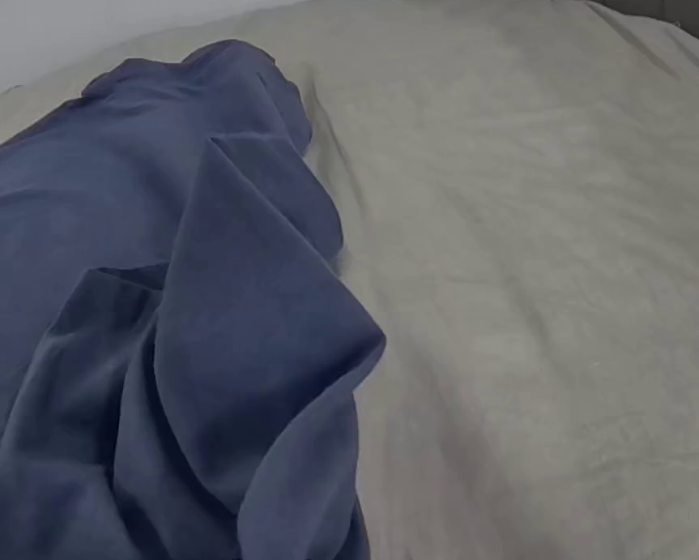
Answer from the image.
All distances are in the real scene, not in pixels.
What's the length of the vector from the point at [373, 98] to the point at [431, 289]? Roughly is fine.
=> 8 inches
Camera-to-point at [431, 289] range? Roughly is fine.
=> 8 inches
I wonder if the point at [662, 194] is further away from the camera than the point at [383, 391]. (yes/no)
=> yes
